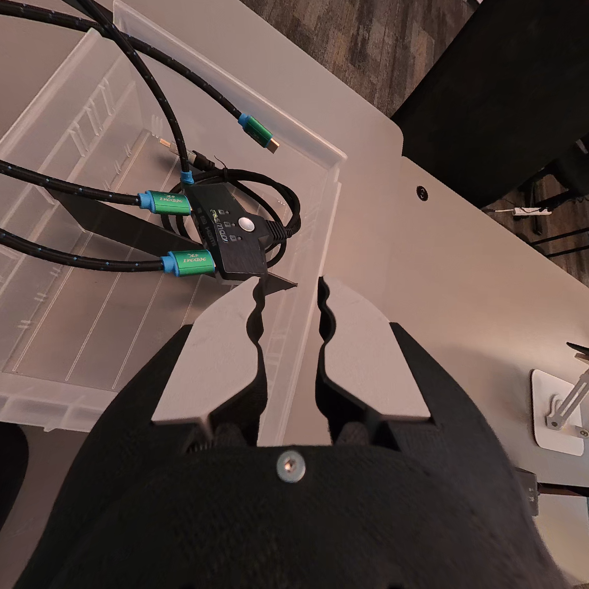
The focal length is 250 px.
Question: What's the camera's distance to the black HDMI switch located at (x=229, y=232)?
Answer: Roughly 19.4 centimetres

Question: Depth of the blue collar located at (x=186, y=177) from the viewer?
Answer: Roughly 22.7 centimetres

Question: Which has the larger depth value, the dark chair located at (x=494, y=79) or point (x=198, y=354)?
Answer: The dark chair located at (x=494, y=79)

